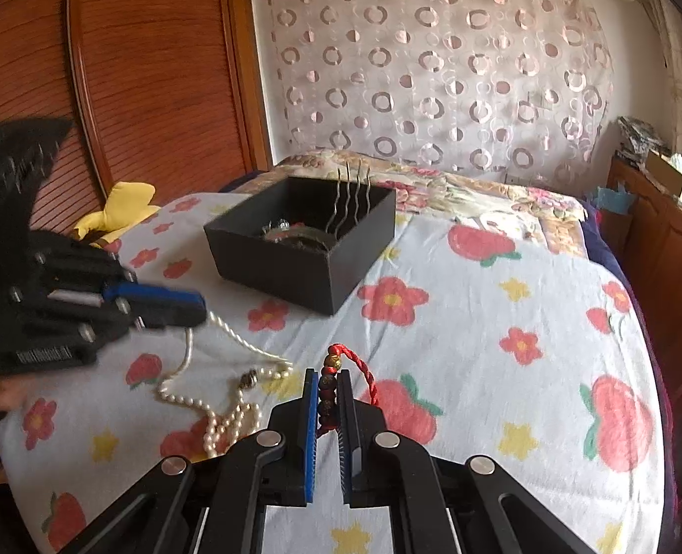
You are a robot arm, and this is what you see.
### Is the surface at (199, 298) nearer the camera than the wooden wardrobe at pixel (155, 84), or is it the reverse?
The surface at (199, 298).

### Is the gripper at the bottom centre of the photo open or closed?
It is closed around a beaded item with a red cord.

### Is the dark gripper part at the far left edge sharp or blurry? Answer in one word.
Blurry

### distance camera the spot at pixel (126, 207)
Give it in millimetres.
600 mm.

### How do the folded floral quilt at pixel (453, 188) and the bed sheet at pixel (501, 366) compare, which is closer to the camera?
The bed sheet.

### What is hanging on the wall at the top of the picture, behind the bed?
A sheer curtain with a circle pattern

